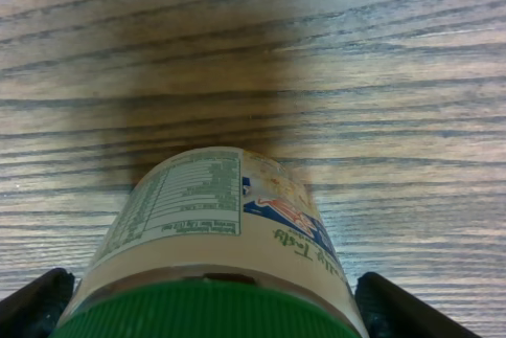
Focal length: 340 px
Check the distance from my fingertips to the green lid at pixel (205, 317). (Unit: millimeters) 44
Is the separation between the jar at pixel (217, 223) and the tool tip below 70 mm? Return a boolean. True
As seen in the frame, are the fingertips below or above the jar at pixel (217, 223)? Below
